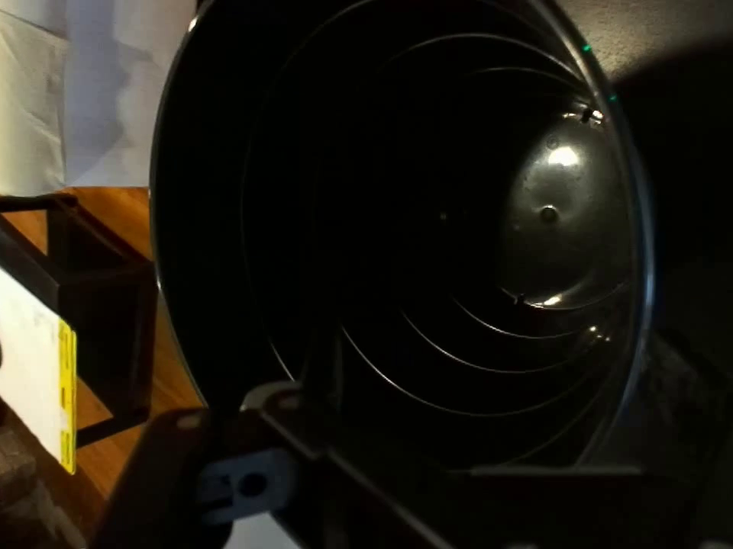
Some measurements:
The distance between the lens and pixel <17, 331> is 2.16 m.
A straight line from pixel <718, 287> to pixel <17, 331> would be 2.38 m long.
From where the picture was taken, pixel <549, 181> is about 0.45 m away.
